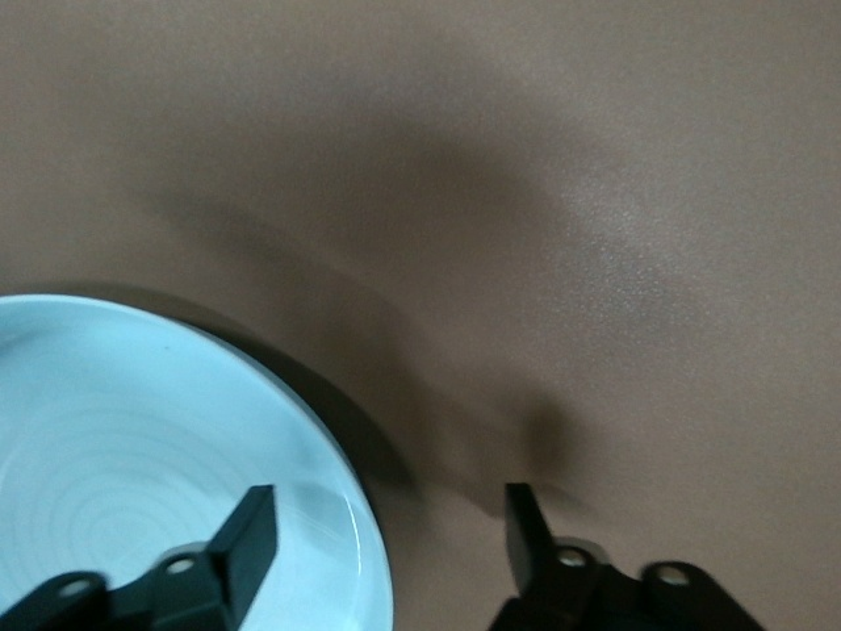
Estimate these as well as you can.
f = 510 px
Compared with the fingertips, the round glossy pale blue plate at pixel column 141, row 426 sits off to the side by 0.081 meters left.
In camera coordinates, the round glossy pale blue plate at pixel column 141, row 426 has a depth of 0.164 meters.
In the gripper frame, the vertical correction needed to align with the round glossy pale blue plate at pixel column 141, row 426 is 0.024 meters up.
